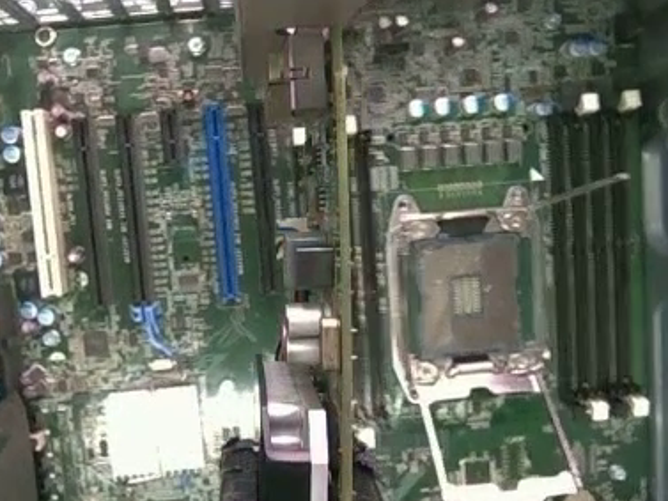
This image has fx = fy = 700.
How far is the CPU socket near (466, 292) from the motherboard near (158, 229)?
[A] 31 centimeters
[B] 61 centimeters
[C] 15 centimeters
C
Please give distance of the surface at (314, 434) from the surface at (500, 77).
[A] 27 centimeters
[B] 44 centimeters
A
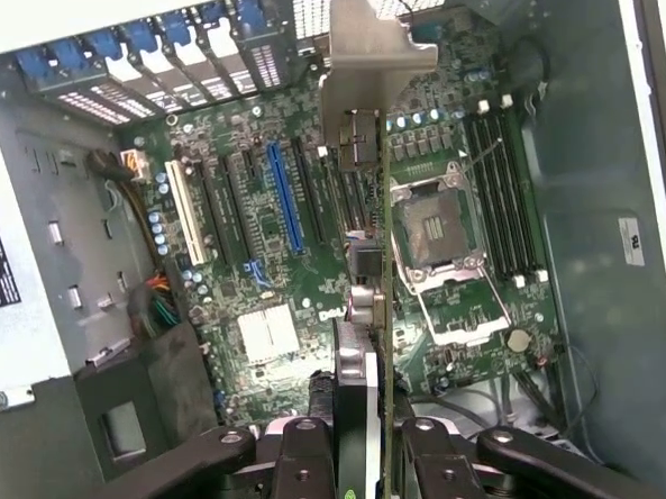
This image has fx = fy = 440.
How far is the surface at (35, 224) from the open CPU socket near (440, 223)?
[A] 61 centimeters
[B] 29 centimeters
B
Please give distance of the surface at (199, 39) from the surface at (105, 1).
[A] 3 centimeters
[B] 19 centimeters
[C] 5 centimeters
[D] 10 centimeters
C
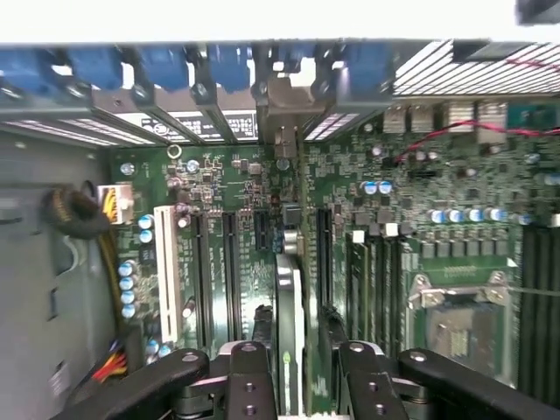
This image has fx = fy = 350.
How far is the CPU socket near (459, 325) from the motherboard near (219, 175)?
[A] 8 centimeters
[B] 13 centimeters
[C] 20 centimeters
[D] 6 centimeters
C
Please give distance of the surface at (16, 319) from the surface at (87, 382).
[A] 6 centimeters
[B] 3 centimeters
A
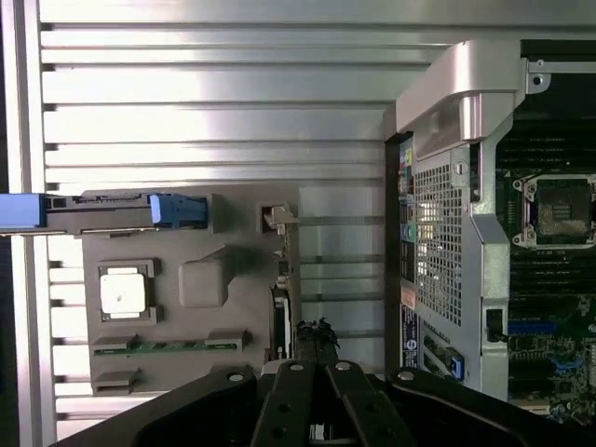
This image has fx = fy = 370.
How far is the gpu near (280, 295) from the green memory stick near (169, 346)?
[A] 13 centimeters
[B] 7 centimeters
A
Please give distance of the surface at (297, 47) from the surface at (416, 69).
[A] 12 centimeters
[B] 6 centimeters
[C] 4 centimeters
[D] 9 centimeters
A
